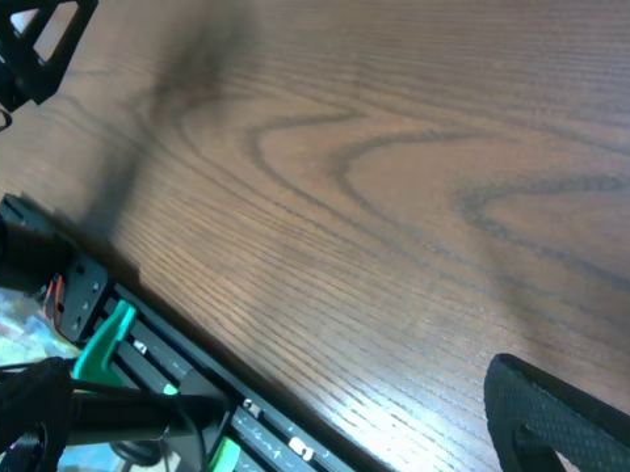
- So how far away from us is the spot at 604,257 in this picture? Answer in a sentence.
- In this image, the depth of the spot at 604,257 is roughly 8.9 inches.
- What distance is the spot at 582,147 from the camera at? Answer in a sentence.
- The range from the camera to the spot at 582,147 is 9.7 inches.
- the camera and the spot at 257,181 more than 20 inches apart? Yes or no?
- No
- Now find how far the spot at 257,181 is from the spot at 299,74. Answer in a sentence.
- Taking depth into account, the spot at 299,74 and the spot at 257,181 are 4.0 inches apart.
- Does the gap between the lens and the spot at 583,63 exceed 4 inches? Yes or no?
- Yes
